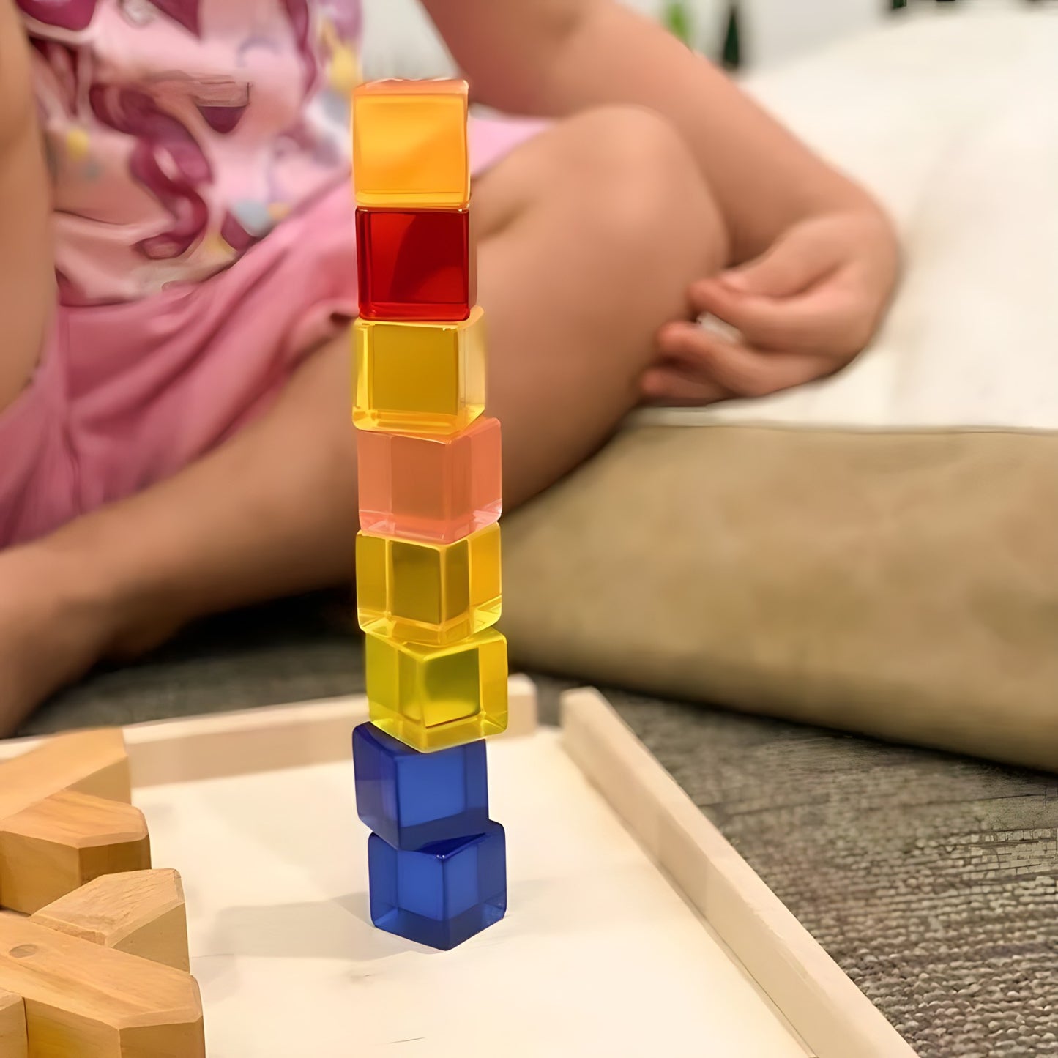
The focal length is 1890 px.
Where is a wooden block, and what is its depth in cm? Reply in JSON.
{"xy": [127, 917], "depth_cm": 42.3}
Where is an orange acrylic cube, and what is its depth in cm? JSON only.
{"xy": [430, 482], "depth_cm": 42.9}
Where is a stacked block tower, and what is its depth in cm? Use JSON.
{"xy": [428, 525], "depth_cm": 43.2}
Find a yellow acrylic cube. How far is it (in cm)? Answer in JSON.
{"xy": [438, 690], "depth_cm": 43.9}
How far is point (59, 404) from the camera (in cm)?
65.8
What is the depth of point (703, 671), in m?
0.640
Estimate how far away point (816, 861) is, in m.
0.541
